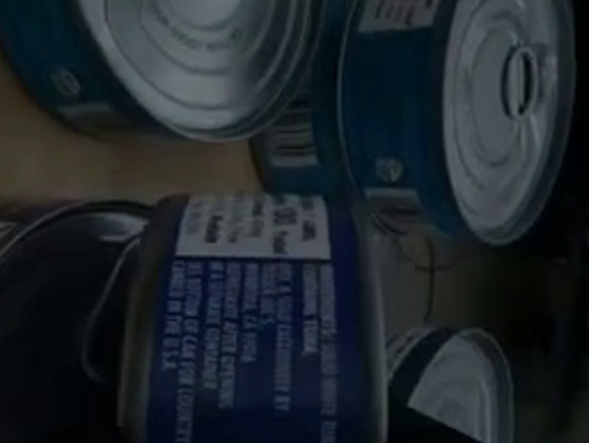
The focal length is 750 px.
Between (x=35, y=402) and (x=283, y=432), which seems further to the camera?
(x=35, y=402)

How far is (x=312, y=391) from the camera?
0.286 ft

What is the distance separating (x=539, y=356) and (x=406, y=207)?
2.791m

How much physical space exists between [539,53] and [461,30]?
0.051m

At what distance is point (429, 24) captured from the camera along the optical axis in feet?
0.689

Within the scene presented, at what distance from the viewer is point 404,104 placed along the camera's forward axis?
208mm

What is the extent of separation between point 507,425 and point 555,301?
8.931ft

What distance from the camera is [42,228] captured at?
141 millimetres

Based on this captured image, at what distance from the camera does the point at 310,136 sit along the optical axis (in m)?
0.225

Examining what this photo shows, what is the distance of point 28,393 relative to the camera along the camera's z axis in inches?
5.09

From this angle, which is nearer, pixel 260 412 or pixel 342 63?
pixel 260 412

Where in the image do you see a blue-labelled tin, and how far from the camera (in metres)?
(244, 372), 0.087 metres

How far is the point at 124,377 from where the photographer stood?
0.089 metres

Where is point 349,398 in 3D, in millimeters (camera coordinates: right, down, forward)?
(6, 21, 88)

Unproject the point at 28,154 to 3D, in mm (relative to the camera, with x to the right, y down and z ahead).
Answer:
(-62, -16, 169)

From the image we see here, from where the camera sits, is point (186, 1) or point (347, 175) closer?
point (186, 1)

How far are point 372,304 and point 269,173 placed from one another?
0.146 m

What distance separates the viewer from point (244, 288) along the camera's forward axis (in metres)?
0.095
